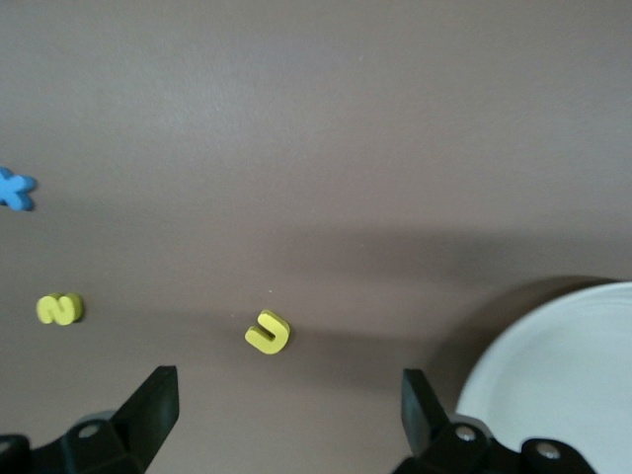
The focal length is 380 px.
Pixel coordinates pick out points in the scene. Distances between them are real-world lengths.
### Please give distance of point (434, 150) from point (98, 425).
roughly 20.6 centimetres

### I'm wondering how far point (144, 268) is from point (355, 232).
roughly 13.9 centimetres

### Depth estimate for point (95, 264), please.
roughly 25.0 centimetres

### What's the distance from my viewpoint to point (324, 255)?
roughly 24.1 centimetres

